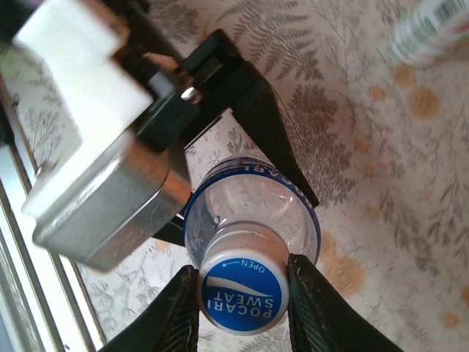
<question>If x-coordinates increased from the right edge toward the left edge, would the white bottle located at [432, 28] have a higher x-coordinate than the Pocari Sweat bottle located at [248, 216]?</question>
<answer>no</answer>
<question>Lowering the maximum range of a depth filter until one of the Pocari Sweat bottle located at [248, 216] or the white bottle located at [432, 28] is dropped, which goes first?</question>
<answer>the white bottle</answer>
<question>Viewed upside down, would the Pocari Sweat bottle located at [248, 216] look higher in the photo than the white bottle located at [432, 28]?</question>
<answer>yes</answer>
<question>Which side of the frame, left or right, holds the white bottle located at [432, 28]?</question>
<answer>right</answer>
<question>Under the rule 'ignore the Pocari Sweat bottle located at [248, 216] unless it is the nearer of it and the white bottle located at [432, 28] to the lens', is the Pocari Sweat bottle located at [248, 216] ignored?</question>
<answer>no</answer>
